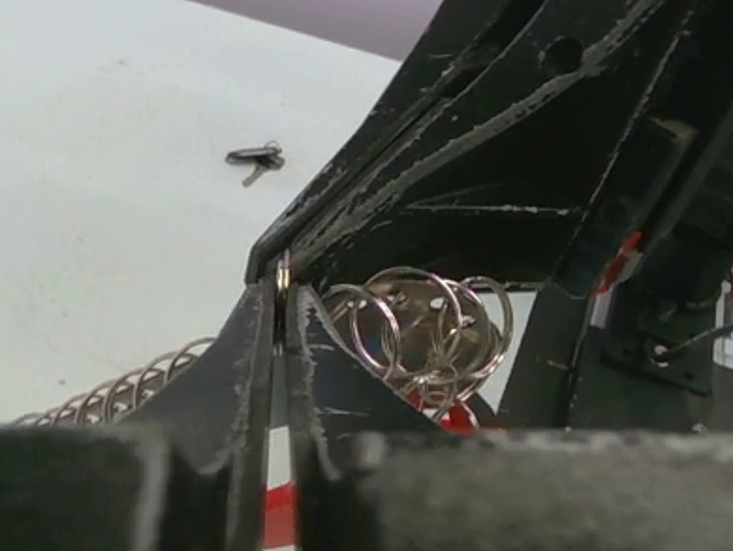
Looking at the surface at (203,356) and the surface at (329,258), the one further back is the surface at (329,258).
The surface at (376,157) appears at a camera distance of 16 cm.
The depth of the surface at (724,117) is 17 cm.
